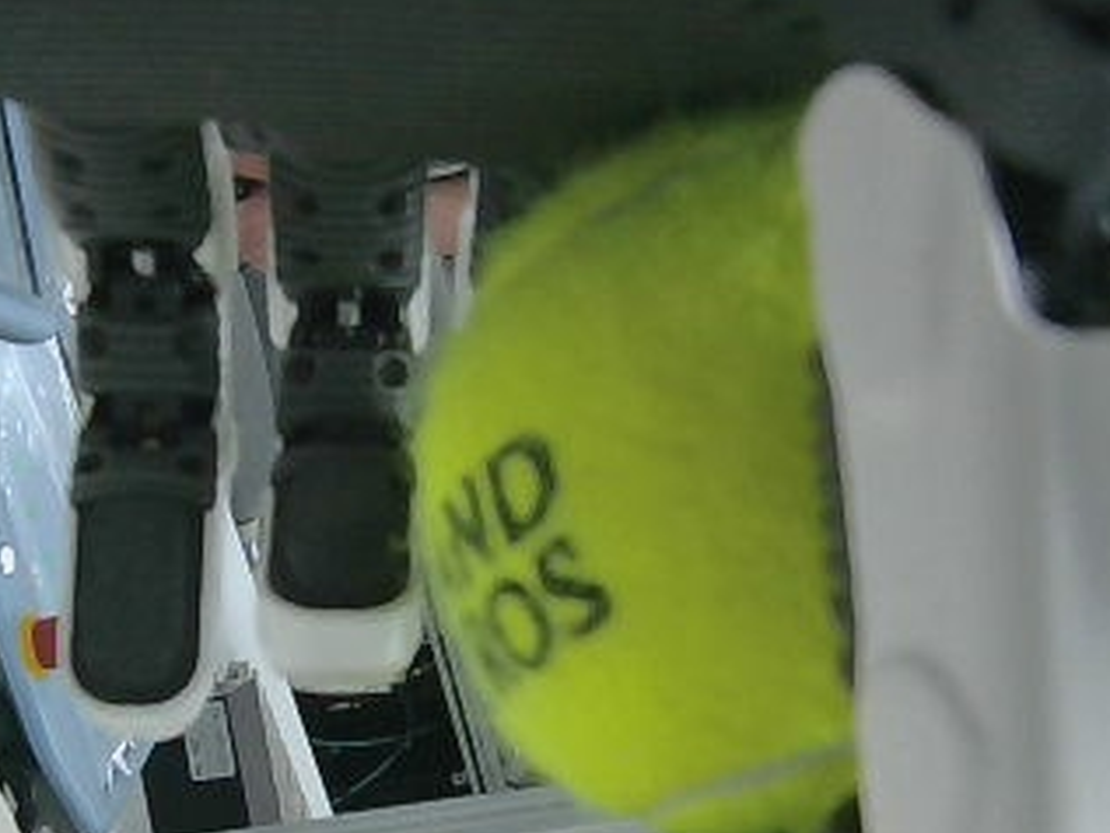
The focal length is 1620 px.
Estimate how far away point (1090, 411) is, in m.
0.072
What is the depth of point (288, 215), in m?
0.184
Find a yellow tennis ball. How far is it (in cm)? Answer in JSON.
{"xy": [625, 530], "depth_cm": 10.0}
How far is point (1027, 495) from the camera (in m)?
0.074
